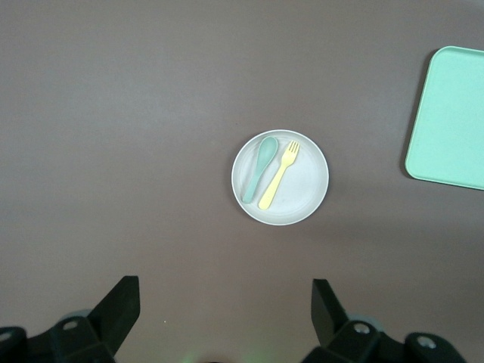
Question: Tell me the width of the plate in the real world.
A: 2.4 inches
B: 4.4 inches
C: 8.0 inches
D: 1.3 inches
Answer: C

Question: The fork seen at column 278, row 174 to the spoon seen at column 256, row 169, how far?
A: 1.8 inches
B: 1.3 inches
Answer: A

